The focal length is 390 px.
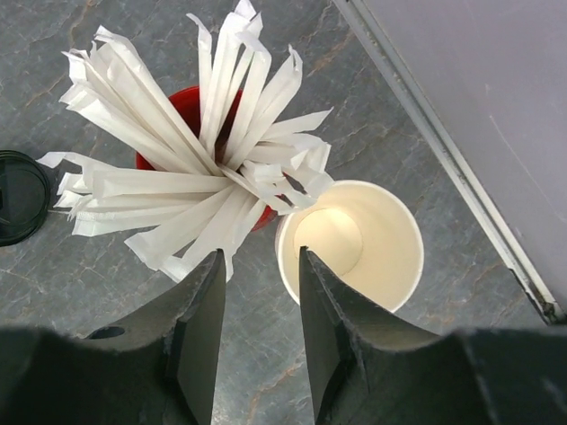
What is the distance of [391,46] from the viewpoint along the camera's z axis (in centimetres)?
43.5

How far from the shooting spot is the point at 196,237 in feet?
0.768

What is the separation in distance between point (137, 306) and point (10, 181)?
18.3cm

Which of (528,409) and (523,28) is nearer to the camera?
(528,409)

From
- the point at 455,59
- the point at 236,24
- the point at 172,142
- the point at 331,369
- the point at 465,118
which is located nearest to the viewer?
the point at 331,369

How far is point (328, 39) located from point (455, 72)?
5.34 inches

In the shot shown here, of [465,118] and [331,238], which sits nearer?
[331,238]

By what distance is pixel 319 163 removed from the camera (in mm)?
193

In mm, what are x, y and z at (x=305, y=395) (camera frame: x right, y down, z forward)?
(23, 194, 410)

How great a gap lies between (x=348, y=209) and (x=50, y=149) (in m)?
0.334

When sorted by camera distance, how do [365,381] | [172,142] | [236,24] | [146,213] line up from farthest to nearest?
1. [172,142]
2. [146,213]
3. [236,24]
4. [365,381]

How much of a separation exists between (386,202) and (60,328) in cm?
37.6

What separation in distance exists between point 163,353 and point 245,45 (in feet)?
0.624

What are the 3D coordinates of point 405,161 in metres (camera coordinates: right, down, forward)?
(0.130, -0.055, 0.421)

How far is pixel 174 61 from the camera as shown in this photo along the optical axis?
0.426 metres

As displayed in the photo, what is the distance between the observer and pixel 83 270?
0.415 metres

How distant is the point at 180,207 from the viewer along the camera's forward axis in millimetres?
254

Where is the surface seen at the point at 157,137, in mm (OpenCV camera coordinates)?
(-85, -51, 257)

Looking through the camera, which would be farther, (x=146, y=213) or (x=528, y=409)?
(x=146, y=213)

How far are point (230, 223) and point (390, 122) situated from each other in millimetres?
260

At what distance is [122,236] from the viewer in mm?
418

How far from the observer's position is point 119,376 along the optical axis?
4.7cm

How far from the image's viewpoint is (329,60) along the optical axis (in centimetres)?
42.6
